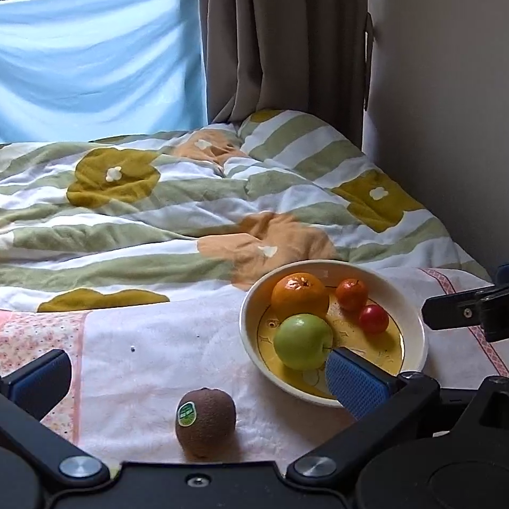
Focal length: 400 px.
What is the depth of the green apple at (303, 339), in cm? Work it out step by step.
Actual span ≈ 5.2 cm
Endpoints: (290, 367), (316, 316)
Span in pixels = √((316 - 290)² + (367 - 316)²) = 57 px
Depth = focal length × actual span / span in pixels = 400 × 5.2 / 57 = 36.5 cm
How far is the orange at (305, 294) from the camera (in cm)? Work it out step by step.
Actual span ≈ 5.9 cm
Endpoints: (270, 297), (327, 293)
Span in pixels = √((327 - 270)² + (297 - 293)²) = 57 px
Depth = focal length × actual span / span in pixels = 400 × 5.9 / 57 = 41.4 cm
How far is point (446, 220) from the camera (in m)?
1.034
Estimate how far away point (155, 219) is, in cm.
89.4
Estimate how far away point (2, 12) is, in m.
1.130
